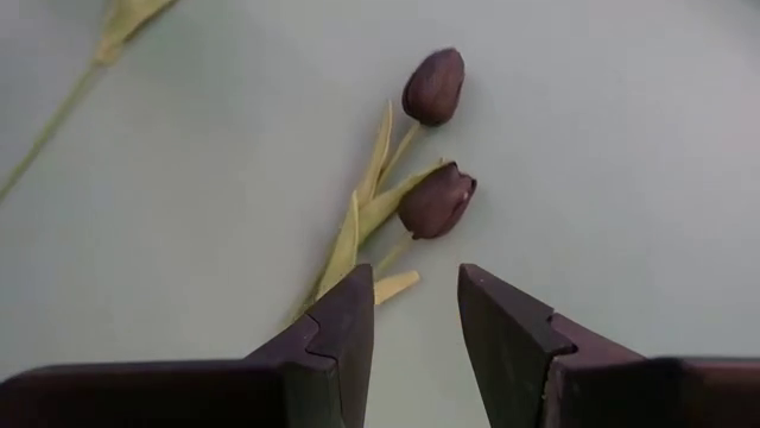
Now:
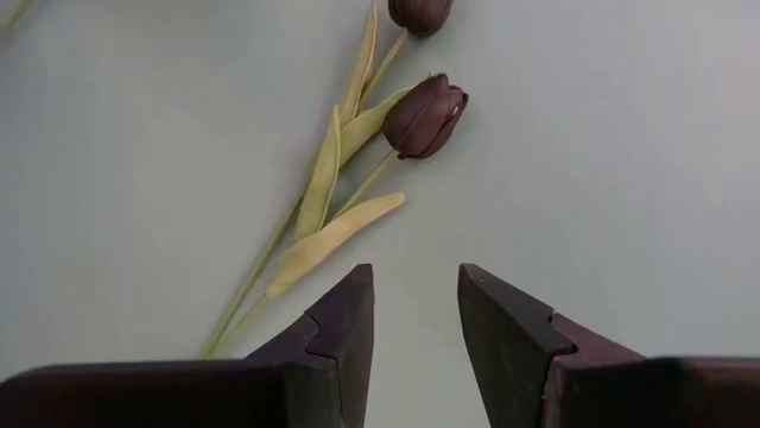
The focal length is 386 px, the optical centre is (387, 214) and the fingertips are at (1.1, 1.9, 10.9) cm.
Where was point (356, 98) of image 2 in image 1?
[374, 181]
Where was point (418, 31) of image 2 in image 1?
[429, 123]
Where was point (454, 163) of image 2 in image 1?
[465, 243]
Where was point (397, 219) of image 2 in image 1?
[411, 297]
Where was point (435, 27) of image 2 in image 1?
[445, 119]
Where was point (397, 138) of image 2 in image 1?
[411, 221]
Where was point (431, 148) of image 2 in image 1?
[443, 230]
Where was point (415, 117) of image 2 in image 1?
[427, 202]
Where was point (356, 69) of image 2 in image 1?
[374, 155]
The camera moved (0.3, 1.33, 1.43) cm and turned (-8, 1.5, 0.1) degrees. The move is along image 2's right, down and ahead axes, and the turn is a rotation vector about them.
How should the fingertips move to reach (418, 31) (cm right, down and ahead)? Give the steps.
Match in image 1: (429, 123)
Lens distortion: small
Without the rotation = (429, 123) rotated by (8, -1.5, -0.1) degrees = (420, 64)
Shift in y = 64 - 31 = 33 px
Pixels from centre = 64 - 214 = -150 px
Depth = (focal length * move down - pixels from centre * move ahead) / shift = (386 * 1.33 - (-150) * 1.43) / 33 = (513.38 - (-214.5)) / 33 = 727.88 / 33 = 22.1 cm
Right of the camera = (x - centre x) * depth / focal length = (418 - 387) * 22.1 / 386 = 1.8 cm
Down from the camera = (y - centre y) * depth / focal length = (31 - 214) * 22.1 / 386 = -10.5 cm
Offset = (right, down, depth) - fingertips = (1.8, -10.5, 22.1) - (1.1, 1.9, 10.9) = (0.7, -12.4, 11.2) cm
Is that point where the fingertips would close? no
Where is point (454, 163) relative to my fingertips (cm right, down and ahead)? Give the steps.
Match in image 1: (465, 243)
Lens distortion: small
Without the rotation = (465, 243) rotated by (8, -1.5, -0.1) degrees = (454, 189)
Shift in y = 189 - 163 = 26 px
Pixels from centre = 189 - 214 = -25 px
Depth = (focal length * move down - pixels from centre * move ahead) / shift = (386 * 1.33 - (-25) * 1.43) / 26 = (513.38 - (-35.75)) / 26 = 549.13 / 26 = 21.1 cm
Right of the camera = (x - centre x) * depth / focal length = (454 - 387) * 21.1 / 386 = 3.7 cm
Down from the camera = (y - centre y) * depth / focal length = (163 - 214) * 21.1 / 386 = -2.8 cm
Offset = (right, down, depth) - fingertips = (3.7, -2.8, 21.1) - (1.1, 1.9, 10.9) = (2.6, -4.7, 10.2) cm
Is that point where the fingertips would close? no
